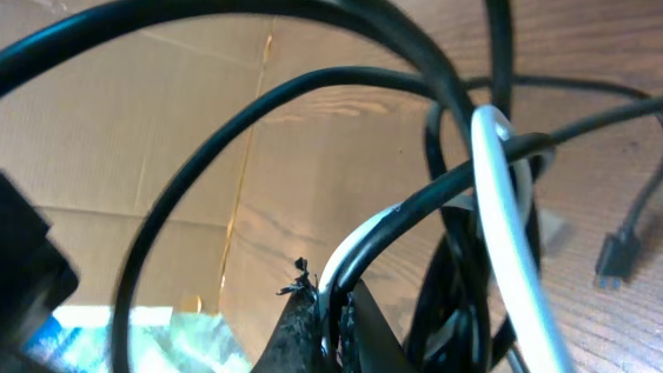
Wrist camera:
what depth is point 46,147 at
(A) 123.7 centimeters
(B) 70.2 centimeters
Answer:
(B)
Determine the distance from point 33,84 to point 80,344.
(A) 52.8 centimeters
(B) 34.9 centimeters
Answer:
(A)
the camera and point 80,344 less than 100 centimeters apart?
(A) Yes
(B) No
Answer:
(A)
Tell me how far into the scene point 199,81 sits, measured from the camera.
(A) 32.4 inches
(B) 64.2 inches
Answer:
(A)
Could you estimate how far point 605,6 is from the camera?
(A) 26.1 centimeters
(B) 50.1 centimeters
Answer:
(A)
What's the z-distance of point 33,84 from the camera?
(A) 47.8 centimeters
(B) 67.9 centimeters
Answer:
(B)
